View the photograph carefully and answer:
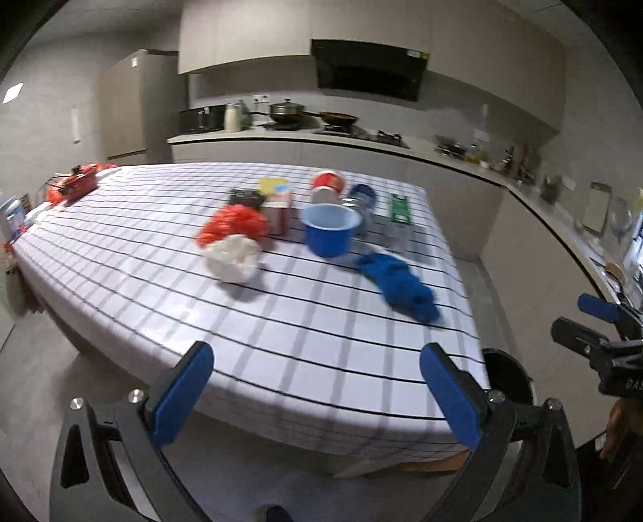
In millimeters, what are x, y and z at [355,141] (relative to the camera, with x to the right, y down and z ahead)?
(295, -942, 1545)

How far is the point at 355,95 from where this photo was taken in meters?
1.710

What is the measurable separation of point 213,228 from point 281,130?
179.2 cm

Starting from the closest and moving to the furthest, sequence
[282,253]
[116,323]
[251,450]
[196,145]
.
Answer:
[116,323], [282,253], [251,450], [196,145]

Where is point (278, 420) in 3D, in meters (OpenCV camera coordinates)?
(-0.033, 0.139, 0.202)

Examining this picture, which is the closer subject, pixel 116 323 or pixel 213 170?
pixel 116 323

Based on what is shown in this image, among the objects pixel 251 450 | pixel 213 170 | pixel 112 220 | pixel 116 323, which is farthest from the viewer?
pixel 251 450

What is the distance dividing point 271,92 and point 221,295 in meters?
2.335

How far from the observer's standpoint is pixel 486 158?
5.463ft

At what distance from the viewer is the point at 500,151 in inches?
63.39

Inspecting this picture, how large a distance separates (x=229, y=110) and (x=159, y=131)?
0.803m

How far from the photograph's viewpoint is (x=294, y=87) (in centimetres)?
175.8

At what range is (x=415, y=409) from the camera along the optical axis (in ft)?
0.600

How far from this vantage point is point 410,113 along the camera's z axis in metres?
1.690

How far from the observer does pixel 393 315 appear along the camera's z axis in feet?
0.893

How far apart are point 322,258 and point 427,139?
212.7 cm

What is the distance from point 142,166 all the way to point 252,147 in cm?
109.7

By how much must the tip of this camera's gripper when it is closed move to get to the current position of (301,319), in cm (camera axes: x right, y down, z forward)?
(-1.3, 1.4, 12.9)

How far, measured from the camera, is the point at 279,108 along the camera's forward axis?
168.0 centimetres

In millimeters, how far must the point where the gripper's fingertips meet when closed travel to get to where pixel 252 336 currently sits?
128

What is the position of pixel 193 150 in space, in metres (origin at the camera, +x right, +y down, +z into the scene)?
(-1.063, -1.102, 1.798)

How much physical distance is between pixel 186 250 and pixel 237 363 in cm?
21.9

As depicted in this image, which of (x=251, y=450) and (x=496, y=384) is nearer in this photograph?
(x=496, y=384)

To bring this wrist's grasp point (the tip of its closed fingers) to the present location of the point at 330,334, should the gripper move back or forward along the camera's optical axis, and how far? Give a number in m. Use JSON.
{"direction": "forward", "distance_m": 0.116}

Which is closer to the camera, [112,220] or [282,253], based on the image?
[282,253]

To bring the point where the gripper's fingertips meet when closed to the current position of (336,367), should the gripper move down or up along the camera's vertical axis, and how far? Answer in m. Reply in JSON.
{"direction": "down", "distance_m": 0.052}

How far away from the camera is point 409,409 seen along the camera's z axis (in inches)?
7.23
